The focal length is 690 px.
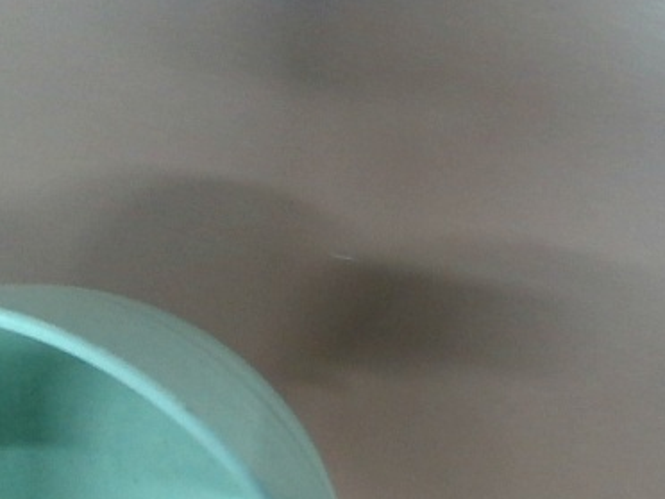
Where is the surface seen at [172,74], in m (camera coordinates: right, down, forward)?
(-0.049, -0.053, 0.221)

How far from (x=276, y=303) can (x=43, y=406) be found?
8.4 cm

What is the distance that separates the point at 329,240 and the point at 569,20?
96 mm

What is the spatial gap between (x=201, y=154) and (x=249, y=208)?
23 mm

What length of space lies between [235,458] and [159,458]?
8.4 cm

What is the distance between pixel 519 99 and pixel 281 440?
4.70 inches

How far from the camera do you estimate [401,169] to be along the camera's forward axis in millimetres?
212

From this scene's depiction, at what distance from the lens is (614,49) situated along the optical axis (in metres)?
0.18

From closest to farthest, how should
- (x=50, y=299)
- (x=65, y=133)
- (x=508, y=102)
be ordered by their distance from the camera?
(x=50, y=299)
(x=508, y=102)
(x=65, y=133)

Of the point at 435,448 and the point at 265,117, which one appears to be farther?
the point at 435,448

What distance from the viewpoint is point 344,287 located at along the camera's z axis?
0.23 meters

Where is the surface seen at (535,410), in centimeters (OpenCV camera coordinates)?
(6.9, 5.5, 22.7)

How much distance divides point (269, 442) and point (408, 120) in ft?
0.37

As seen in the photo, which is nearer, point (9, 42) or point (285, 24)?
point (285, 24)

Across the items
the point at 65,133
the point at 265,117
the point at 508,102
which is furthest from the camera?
the point at 65,133

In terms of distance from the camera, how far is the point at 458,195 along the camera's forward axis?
8.27 inches

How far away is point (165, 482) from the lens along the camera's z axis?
0.630 feet

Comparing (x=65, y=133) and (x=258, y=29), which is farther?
(x=65, y=133)

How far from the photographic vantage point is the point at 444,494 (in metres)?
0.25

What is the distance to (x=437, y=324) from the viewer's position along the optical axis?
0.23 m

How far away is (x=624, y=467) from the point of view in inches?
8.86

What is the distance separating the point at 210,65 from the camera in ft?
0.71

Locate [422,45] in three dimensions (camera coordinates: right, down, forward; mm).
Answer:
(26, -57, 199)
